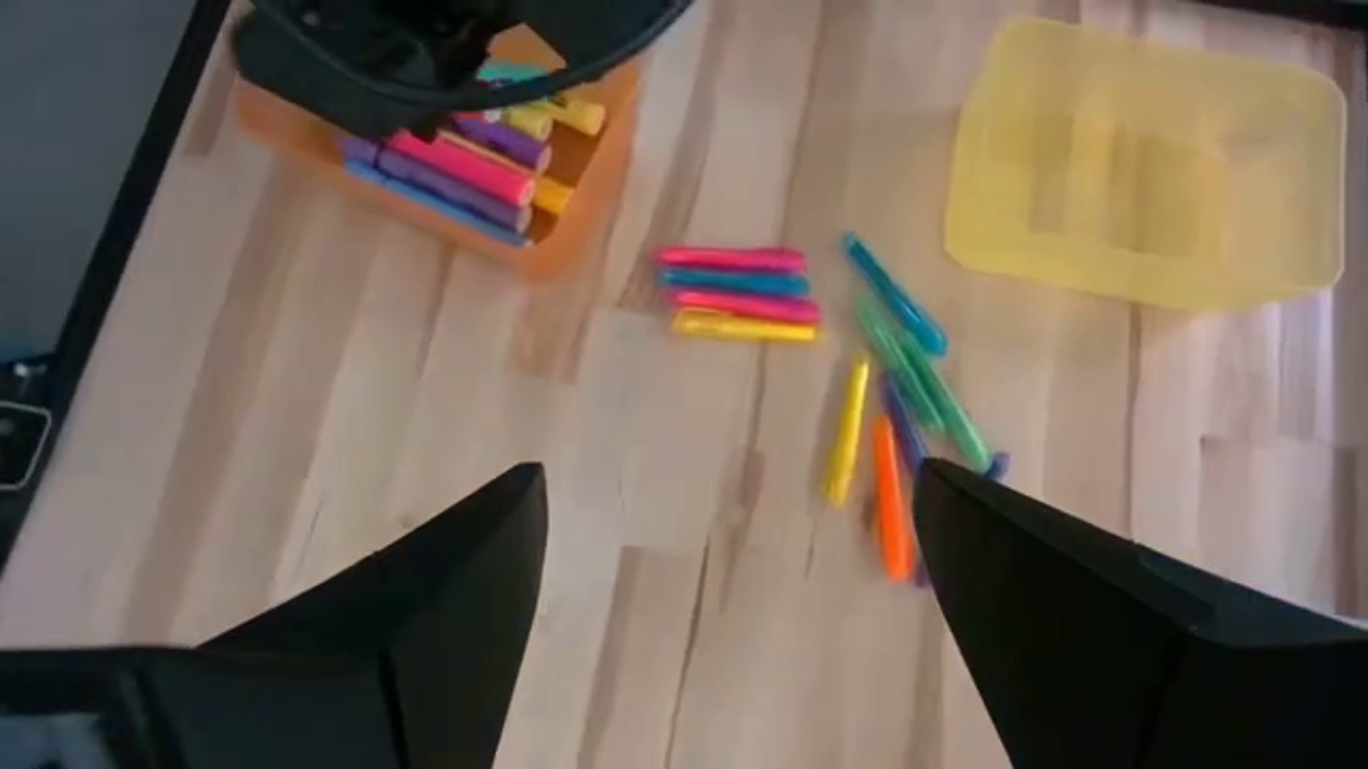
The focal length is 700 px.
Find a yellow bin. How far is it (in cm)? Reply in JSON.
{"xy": [1146, 159], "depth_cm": 42.6}
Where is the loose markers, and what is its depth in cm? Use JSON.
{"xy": [890, 496], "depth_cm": 37.5}
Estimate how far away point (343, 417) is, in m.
0.385
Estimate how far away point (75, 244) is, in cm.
40.3
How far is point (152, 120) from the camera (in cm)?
42.2
